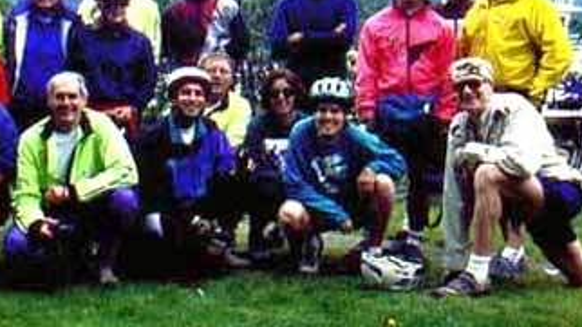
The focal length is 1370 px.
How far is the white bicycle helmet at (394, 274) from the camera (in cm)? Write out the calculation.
Edges: (360, 267), (420, 277)
Actual size ≈ 30.8 cm
Apparent size = √((420 − 360)² + (277 − 267)²) = 61 px
Depth = focal length × actual size ÷ apparent size = 1370 × 30.8 ÷ 61 = 691.7 cm
